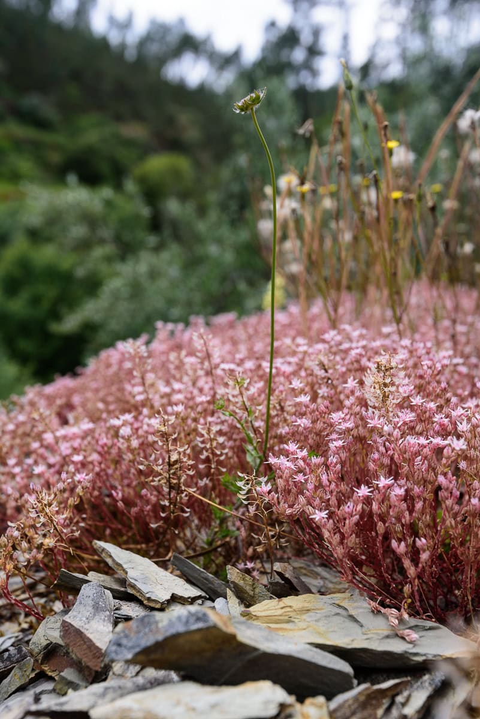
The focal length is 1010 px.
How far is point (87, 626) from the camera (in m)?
0.595
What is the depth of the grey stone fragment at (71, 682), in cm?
59.1
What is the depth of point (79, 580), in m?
0.662
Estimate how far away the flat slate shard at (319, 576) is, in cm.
68.6
